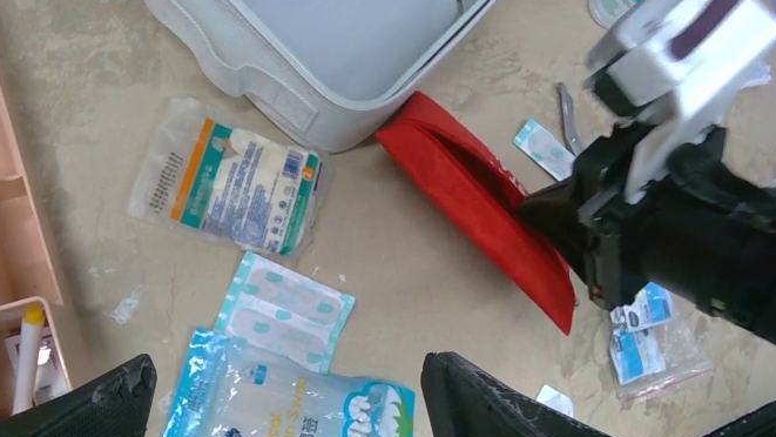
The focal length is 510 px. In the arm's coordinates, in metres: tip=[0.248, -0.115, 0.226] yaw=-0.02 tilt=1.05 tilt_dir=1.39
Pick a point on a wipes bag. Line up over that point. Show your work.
Wipes bag: pixel (271, 421)
Going straight down, the gripper lands at: (227, 371)
Error right in the picture ≈ 0.031 m
Error up in the picture ≈ -0.033 m
Picture right, in the arm's axes = (cos(yaw), sin(yaw)) = (cos(-0.02), sin(-0.02)) = (1.000, -0.020)
Picture up, in the arm's axes = (-sin(yaw), cos(yaw)) = (0.020, 1.000)
Move = error right × picture right + error up × picture up = 0.031 × (1.000, -0.020) + (-0.033) × (0.020, 1.000) = (0.030, -0.034) m
New position = tip + move = (0.248, -0.115) + (0.030, -0.034) = (0.278, -0.149) m
Distance to move = √(0.030² + (-0.034)²) = 0.045 m
Lined up to begin with (within 0.02 m)? 0.045 ≥ 0.02, so no
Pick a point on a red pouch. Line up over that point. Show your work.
Red pouch: pixel (444, 156)
Going straight down, the gripper lands at: (227, 371)
Error right in the picture ≈ 0.126 m
Error up in the picture ≈ 0.139 m
Picture right, in the arm's axes = (cos(yaw), sin(yaw)) = (cos(-0.02), sin(-0.02)) = (1.000, -0.020)
Picture up, in the arm's axes = (-sin(yaw), cos(yaw)) = (0.020, 1.000)
Move = error right × picture right + error up × picture up = 0.126 × (1.000, -0.020) + 0.139 × (0.020, 1.000) = (0.129, 0.136) m
New position = tip + move = (0.248, -0.115) + (0.129, 0.136) = (0.377, 0.021) m
Distance to move = √(0.129² + 0.136²) = 0.187 m
Lined up to begin with (within 0.02 m)? 0.187 ≥ 0.02, so no
